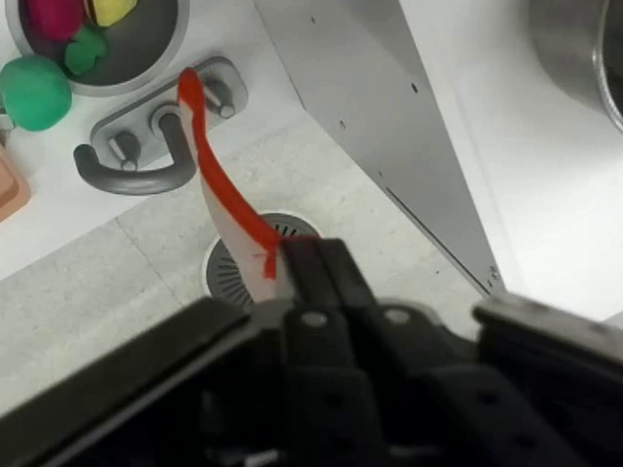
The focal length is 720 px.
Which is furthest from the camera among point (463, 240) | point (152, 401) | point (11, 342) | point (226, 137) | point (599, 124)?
point (11, 342)

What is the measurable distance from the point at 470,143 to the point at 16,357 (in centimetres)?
119.4

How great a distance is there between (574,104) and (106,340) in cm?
115.4

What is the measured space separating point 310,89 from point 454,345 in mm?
521

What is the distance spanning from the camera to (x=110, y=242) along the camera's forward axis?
49.46 inches

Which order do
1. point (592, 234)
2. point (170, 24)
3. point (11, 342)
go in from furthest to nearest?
point (11, 342), point (170, 24), point (592, 234)

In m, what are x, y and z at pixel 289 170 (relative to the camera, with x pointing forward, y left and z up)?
(1.256, 0.040, 0.108)

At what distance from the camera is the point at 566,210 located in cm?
36.8

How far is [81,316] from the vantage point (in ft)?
4.300

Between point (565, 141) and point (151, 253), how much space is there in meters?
1.020

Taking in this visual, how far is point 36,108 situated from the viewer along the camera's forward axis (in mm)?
603

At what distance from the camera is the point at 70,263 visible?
1.255 metres

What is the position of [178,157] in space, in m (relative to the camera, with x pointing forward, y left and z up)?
(0.601, 0.112, 0.065)

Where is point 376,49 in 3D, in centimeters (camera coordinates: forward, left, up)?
(36.9, -3.1, 9.2)

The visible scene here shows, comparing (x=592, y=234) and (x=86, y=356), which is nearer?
(x=592, y=234)

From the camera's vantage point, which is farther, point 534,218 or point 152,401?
point 534,218

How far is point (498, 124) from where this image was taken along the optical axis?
337 mm

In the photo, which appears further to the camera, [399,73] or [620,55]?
[399,73]

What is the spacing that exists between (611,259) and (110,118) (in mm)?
456

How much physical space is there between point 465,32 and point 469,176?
0.066 meters

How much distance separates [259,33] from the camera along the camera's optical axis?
683 mm

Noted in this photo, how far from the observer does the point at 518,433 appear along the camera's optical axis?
3.73 inches

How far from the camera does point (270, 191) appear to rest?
4.144 feet
